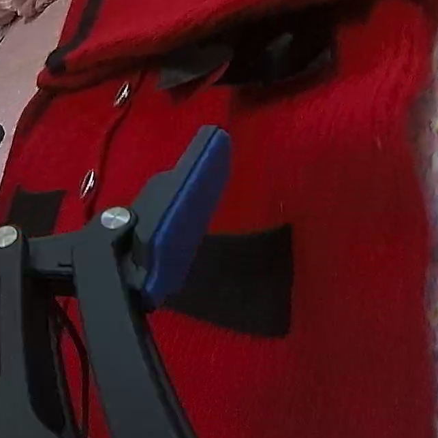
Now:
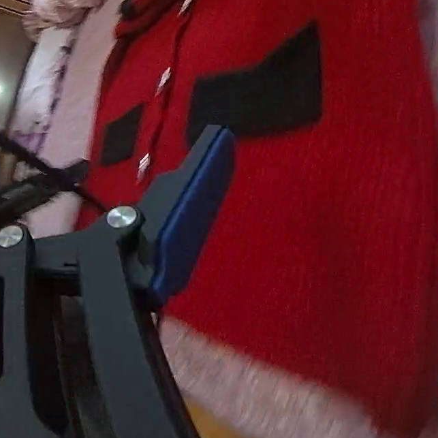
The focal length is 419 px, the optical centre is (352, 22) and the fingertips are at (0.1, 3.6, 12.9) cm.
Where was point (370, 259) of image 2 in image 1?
out of view
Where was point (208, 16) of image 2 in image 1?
[148, 130]
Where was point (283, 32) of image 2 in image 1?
[246, 218]
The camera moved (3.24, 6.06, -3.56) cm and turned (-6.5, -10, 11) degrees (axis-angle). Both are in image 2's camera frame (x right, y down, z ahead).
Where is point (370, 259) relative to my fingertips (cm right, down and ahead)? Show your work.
Same point in image 1: out of view, so can't triangulate
Estimated depth ≈ 11.9 cm
Right of the camera ≈ 0.6 cm
Down from the camera ≈ 7.6 cm
From the fingertips = (right, down, depth) - fingertips = (0.6, 7.6, 11.9) - (0.1, 3.6, 12.9) = (0.5, 4.0, -1.0) cm
Would closing now pinch that exact spot? no
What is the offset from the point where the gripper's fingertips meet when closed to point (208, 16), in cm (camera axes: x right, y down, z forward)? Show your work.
Same point in image 1: (148, 130)
Lens distortion: too large to triangulate
Estimated depth ≈ 29.0 cm
Right of the camera ≈ -10.4 cm
Down from the camera ≈ -0.5 cm
From the fingertips = (right, down, depth) - fingertips = (-10.4, -0.5, 29.0) - (0.1, 3.6, 12.9) = (-10.5, -4.1, 16.1) cm
Would closing now pinch that exact spot? no
